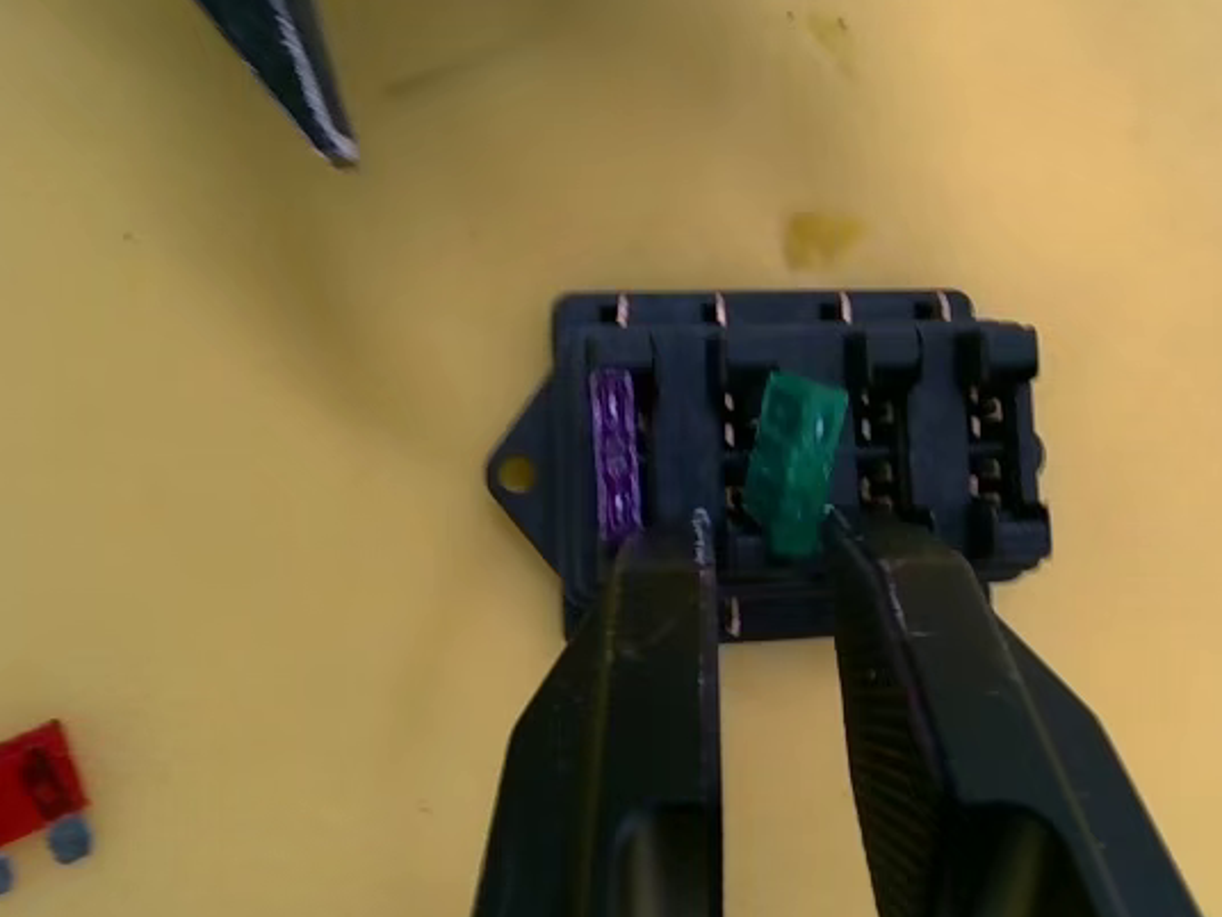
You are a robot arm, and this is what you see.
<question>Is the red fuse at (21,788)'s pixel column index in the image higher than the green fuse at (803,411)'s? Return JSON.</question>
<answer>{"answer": "no"}</answer>
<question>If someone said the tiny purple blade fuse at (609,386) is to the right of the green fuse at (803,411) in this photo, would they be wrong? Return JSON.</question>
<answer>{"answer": "yes"}</answer>
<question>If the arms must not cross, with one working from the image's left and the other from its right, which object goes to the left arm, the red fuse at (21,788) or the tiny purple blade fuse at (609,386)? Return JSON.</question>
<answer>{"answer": "the red fuse"}</answer>
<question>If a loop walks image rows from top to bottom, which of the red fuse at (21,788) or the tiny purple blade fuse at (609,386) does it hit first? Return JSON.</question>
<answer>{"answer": "the tiny purple blade fuse"}</answer>
